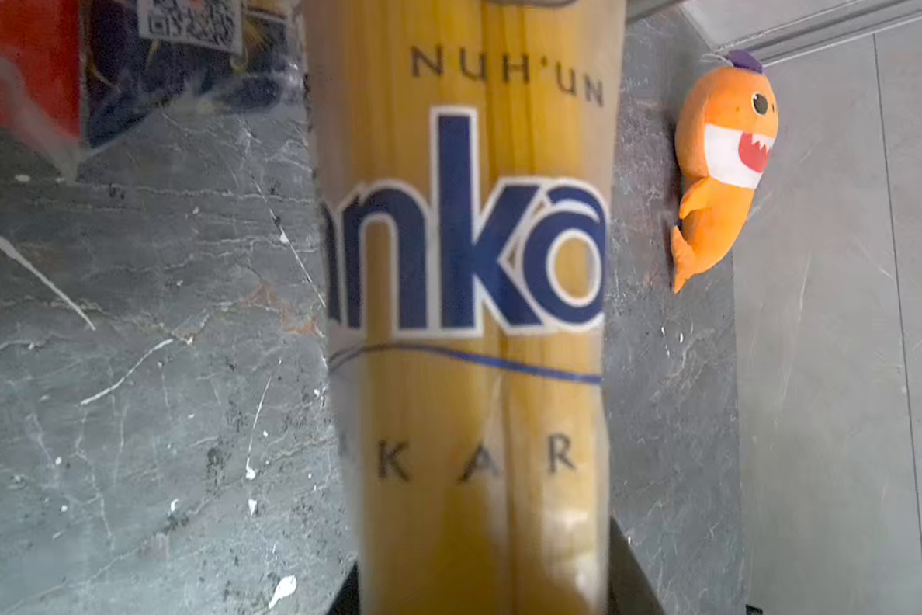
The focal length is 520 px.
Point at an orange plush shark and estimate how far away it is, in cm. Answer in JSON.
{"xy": [729, 111], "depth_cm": 52.1}
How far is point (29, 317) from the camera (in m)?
0.168
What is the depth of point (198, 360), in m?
0.204
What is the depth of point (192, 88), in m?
0.126
